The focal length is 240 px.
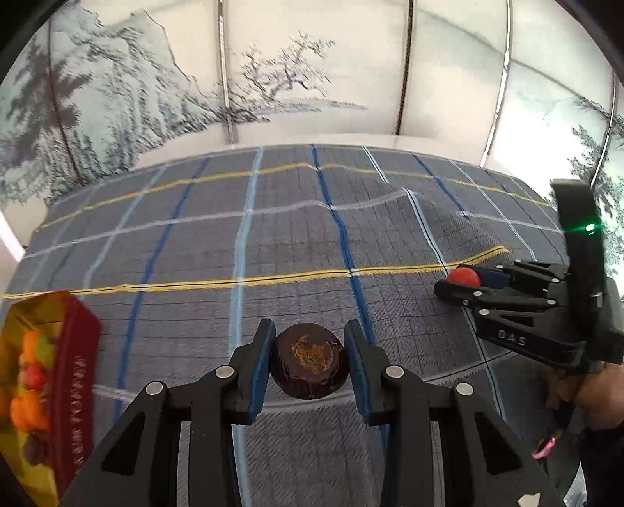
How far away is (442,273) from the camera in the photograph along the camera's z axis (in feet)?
0.714

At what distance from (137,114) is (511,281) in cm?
78.0

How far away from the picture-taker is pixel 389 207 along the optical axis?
0.282 meters

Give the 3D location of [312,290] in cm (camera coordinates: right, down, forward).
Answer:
(0.2, 2.1, 20.3)

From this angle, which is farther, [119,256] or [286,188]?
[286,188]

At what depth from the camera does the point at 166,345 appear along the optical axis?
0.534 feet

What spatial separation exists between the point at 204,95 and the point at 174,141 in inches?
5.84

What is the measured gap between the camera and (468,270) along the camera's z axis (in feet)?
0.599

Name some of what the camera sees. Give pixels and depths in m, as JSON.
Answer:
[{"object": "plaid cloth", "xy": [273, 242], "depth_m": 0.241}, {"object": "dark brown round fruit", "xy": [310, 365], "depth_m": 0.093}]

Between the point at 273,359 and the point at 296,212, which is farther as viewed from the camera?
the point at 296,212

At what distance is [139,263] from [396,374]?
0.270 meters

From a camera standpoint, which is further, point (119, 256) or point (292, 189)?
point (292, 189)

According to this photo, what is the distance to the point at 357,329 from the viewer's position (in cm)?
10.2

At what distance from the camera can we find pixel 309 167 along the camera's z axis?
36.3 centimetres

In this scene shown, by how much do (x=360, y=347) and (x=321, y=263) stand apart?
5.42 inches

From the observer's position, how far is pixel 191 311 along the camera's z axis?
18.6 cm

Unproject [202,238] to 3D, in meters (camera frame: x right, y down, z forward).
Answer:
(-0.120, -0.030, 0.248)

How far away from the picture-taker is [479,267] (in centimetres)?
18.6
